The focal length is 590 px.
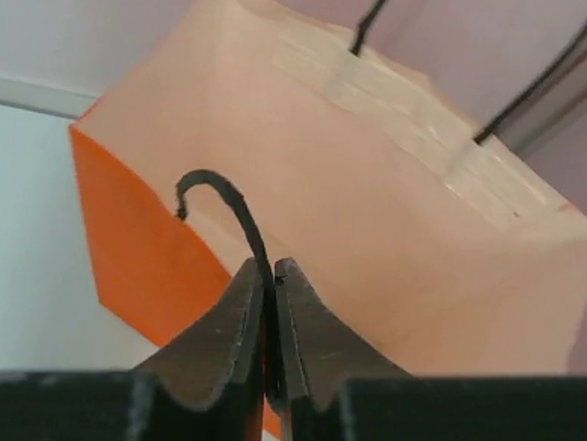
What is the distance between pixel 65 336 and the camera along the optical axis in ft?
1.456

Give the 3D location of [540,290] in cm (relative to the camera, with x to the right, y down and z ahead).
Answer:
(11.8, 3.3, 28.6)

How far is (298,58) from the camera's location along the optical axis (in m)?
0.294

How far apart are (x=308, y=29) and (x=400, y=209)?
11.8cm

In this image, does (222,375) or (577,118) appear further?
(577,118)

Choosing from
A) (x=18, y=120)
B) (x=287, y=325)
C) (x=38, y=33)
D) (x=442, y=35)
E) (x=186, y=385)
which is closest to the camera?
(x=186, y=385)

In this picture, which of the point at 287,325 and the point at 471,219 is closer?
the point at 287,325

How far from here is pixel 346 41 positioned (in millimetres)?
285

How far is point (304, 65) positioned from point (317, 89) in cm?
1.5

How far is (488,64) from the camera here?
0.435 metres

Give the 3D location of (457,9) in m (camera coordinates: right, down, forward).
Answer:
(0.109, -0.140, 0.390)

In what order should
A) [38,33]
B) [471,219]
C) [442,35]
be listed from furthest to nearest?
[38,33] → [442,35] → [471,219]

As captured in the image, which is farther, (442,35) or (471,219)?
(442,35)

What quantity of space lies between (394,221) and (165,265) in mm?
144

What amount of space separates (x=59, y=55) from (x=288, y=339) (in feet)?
1.494

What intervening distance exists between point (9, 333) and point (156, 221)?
0.880ft

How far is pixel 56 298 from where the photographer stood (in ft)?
1.485

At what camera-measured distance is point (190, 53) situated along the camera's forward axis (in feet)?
0.911

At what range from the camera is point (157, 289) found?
31.9cm

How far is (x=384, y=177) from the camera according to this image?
1.100 ft

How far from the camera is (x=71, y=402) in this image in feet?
0.108

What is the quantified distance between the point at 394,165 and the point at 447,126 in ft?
0.135

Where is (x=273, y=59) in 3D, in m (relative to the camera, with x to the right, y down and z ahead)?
(-0.010, -0.081, 0.296)
